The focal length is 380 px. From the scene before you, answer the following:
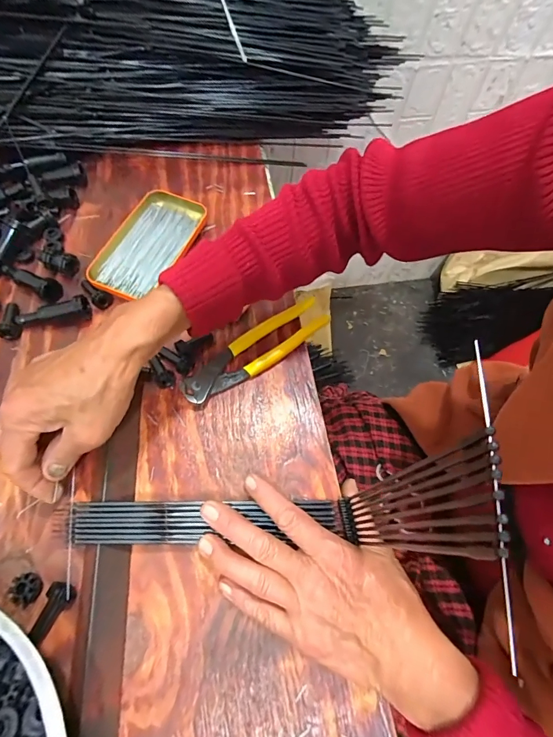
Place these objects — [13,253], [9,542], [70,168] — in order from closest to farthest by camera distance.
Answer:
[9,542]
[13,253]
[70,168]

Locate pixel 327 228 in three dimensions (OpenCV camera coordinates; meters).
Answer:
(0.037, -0.103, 0.278)

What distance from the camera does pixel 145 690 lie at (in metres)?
0.263

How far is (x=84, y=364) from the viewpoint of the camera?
251 millimetres

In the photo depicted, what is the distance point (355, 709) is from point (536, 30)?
102.6 cm

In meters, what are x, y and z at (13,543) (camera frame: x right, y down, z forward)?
(-0.209, 0.139, 0.300)

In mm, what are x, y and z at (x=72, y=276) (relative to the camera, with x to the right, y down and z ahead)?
(-222, -100, 412)

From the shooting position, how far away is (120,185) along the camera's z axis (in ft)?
1.559

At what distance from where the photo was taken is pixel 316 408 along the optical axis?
0.363m

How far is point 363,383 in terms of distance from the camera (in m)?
1.195

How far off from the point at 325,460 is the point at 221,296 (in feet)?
0.560

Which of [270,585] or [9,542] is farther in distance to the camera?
[9,542]

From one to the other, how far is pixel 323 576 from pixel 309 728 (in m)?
0.103

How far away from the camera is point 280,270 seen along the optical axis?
0.289 meters

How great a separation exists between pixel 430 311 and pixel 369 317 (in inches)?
7.73

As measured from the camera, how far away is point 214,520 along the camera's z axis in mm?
291

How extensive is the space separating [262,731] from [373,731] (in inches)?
3.03

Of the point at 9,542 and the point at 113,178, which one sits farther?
the point at 113,178

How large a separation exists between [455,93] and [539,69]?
0.516 ft

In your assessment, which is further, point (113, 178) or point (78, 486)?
point (113, 178)

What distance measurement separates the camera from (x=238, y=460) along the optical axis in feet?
1.085

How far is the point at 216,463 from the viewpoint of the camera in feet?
1.082

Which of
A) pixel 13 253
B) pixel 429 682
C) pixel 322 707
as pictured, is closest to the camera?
pixel 429 682
